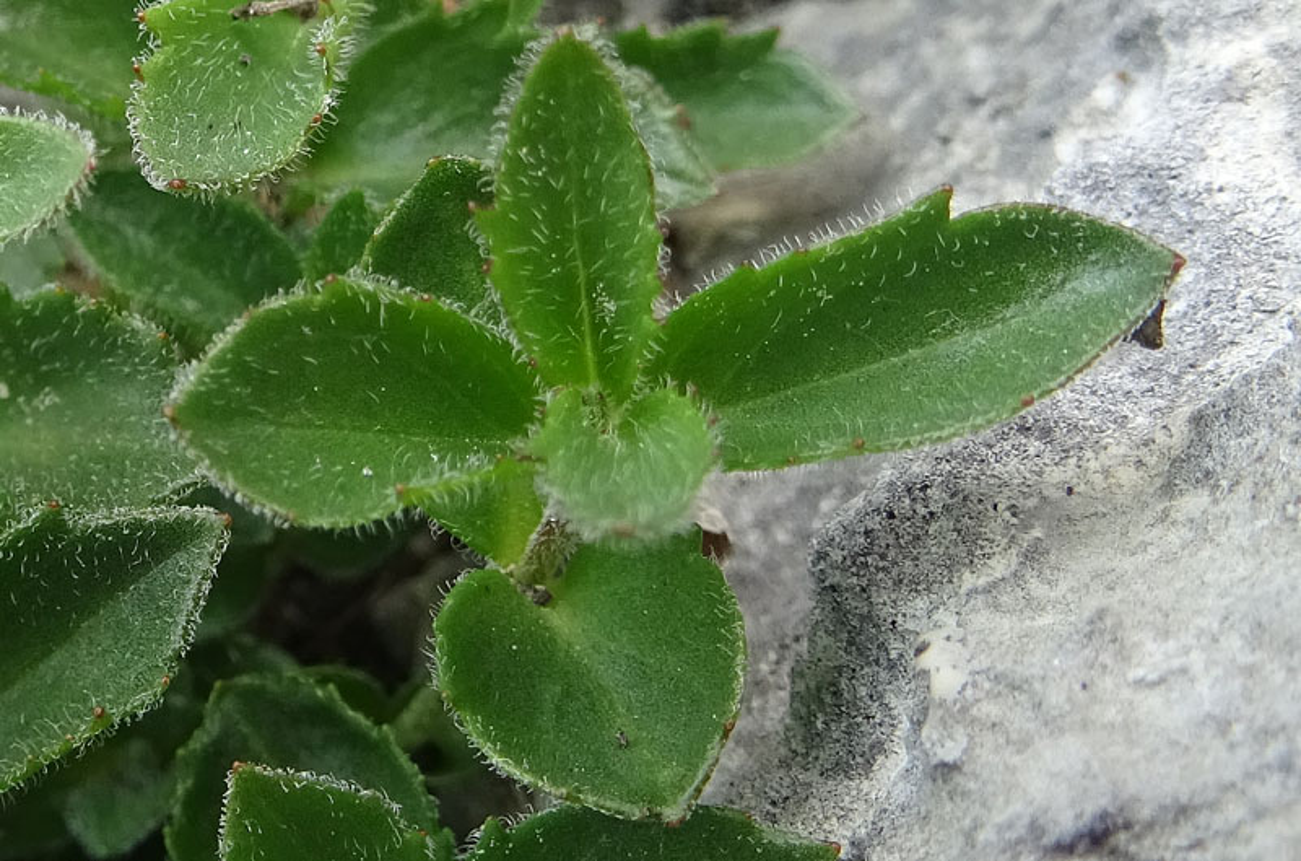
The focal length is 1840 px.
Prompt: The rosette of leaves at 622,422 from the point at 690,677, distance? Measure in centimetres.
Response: 1 centimeter.

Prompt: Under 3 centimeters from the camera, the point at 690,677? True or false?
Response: False.

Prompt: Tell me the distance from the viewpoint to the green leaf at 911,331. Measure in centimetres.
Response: 7 centimeters.

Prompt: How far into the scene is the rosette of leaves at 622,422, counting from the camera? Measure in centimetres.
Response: 7 centimeters.

